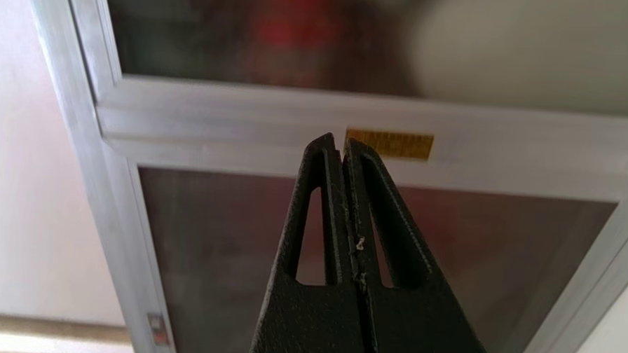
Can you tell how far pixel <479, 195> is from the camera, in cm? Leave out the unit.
51.6
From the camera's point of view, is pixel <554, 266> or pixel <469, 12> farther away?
pixel <554, 266>
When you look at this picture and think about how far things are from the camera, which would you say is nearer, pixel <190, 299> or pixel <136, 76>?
pixel <136, 76>
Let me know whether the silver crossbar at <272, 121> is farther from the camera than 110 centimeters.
no
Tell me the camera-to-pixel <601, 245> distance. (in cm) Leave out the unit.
54.7
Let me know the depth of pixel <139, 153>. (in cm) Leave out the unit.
50.0
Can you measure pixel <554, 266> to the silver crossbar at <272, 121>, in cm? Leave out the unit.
39.7
